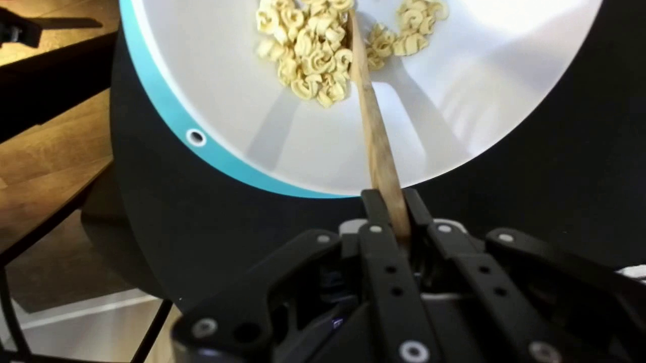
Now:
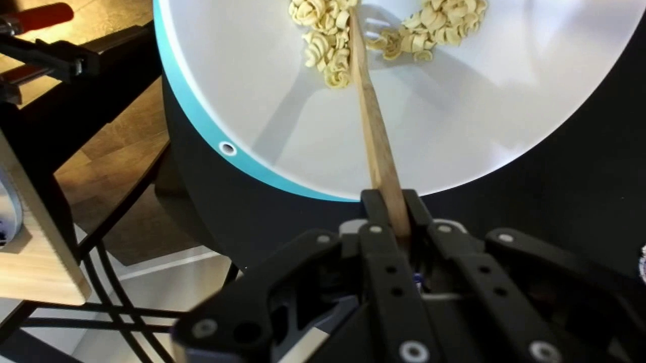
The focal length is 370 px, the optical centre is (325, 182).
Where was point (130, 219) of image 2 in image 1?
[44, 256]
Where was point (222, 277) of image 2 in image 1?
[146, 325]
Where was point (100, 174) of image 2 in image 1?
[15, 201]
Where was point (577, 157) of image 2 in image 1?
[526, 186]
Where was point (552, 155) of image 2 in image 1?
[504, 183]
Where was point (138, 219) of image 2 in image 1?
[53, 257]
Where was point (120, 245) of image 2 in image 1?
[27, 287]
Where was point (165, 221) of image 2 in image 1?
[87, 260]
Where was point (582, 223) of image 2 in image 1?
hidden
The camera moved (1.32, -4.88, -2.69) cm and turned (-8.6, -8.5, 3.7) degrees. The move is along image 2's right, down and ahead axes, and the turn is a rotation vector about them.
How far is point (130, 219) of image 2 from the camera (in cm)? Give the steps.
Match in image 1: (44, 256)
Lens distortion: small
Without the rotation = (44, 256) rotated by (8.6, 8.5, -3.7) degrees = (130, 210)
Parallax in y = 210 - 219 = -9 px, too small to triangulate
Estimated depth ~ 191.6 cm
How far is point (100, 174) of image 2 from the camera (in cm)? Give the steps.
Match in image 1: (15, 201)
Lens distortion: small
Without the rotation = (15, 201) rotated by (8.6, 8.5, -3.7) degrees = (99, 163)
Parallax in y = 163 - 174 = -11 px
Pixels from centre = 163 - 182 = -19 px
Depth = (focal length * move down - pixels from centre * move ahead) / parallax = (370 * (-4.88) - (-19) * (-2.69)) / (-11) = (-1805.6 - 51.11) / (-11) = -1856.71 / (-11) = 168.8 cm
